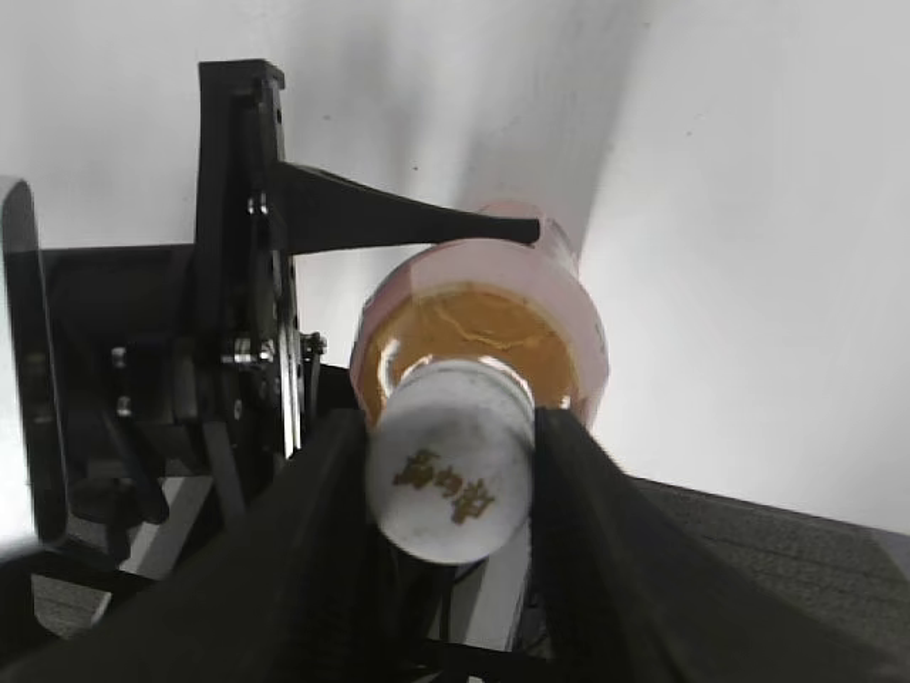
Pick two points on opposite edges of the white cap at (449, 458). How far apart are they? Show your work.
Physical size ≈ 3.4 cm
Edge pixels: (446, 562), (452, 360)
Size in pixels = √((452 − 446)² + (562 − 360)²) = 202 px
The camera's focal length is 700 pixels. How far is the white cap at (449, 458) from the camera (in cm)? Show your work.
Distance = focal length × physical size / size in pixels = 700 × 3.4 / 202 = 11.8 cm
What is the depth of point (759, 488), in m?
0.338
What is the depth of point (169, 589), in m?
0.071
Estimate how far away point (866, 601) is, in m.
1.098
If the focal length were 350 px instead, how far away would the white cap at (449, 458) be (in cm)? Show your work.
Distance = focal length × physical size / size in pixels = 350 × 3.4 / 202 = 5.9 cm
